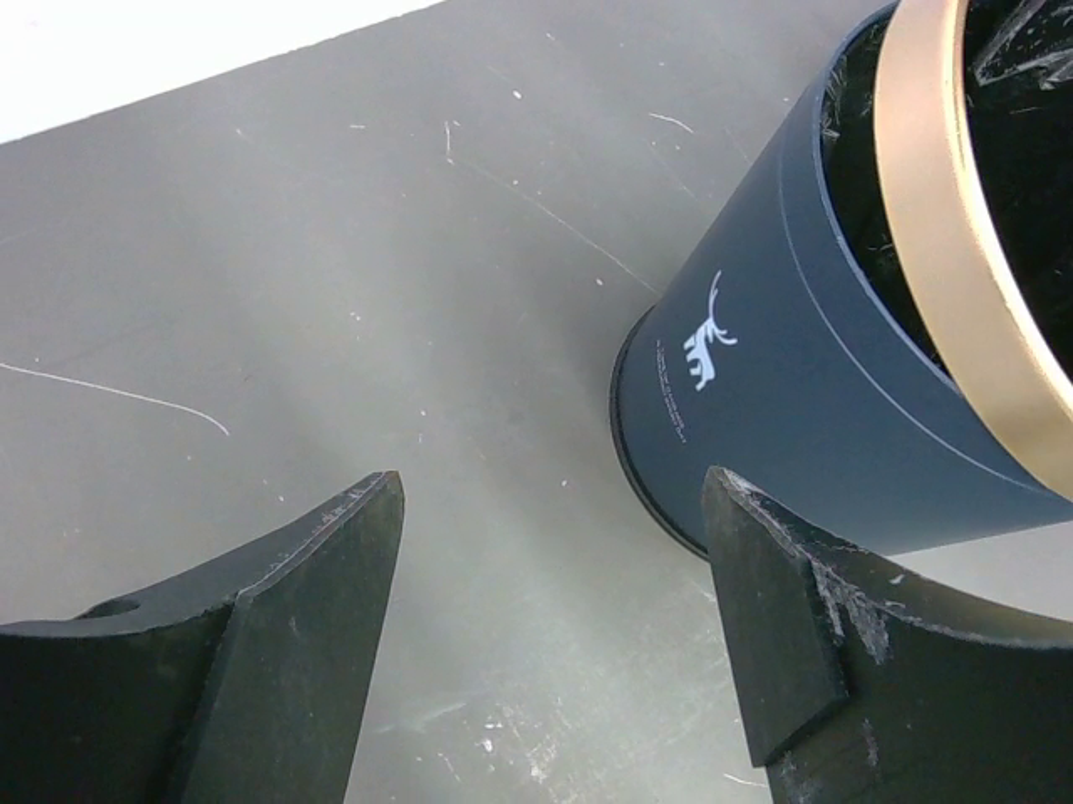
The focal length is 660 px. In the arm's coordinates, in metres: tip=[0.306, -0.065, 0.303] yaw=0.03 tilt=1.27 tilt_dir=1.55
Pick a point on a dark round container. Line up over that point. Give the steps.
Dark round container: at (768, 369)
Going straight down, the gripper lands at: (492, 605)
Gap right in the image ≈ 0.103 m
Gap up in the image ≈ 0.077 m
Image right, in the arm's axes = (cos(yaw), sin(yaw)) = (cos(0.03), sin(0.03)) = (1.000, 0.030)
Image up, in the arm's axes = (-sin(yaw), cos(yaw)) = (-0.030, 1.000)
Move = gap right × image right + gap up × image up = 0.103 × (1.000, 0.030) + 0.077 × (-0.030, 1.000) = (0.101, 0.080) m
Target = tip + move = (0.306, -0.065) + (0.101, 0.080) = (0.407, 0.015) m
Length of the move = √(0.101² + 0.080²) = 0.129 m
Lined up to begin with (within 0.02 m)? 0.129 ≥ 0.02, so no
